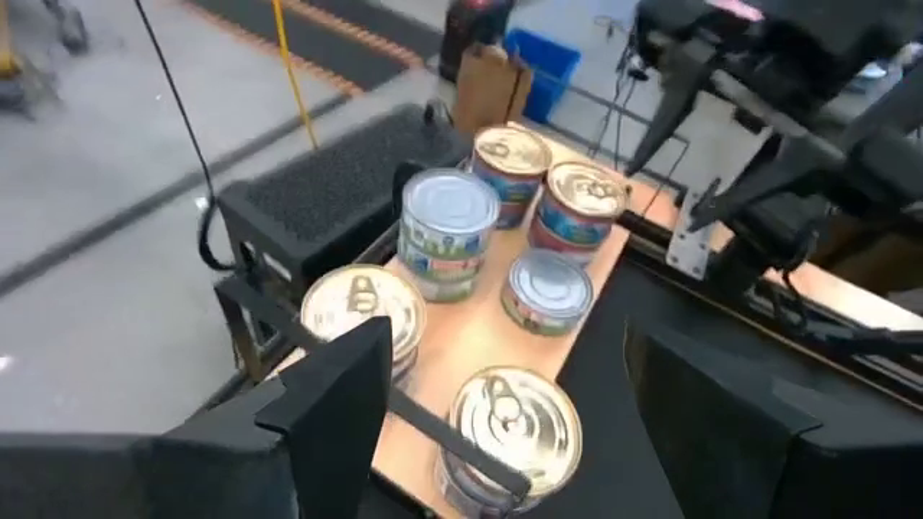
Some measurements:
do i go right to grab the tins seen at (450,232)? Yes or no?

No.

What's the remaining forward stroke to the tins seen at (450,232)? Reply in plain English.

I'd say 10.7 in.

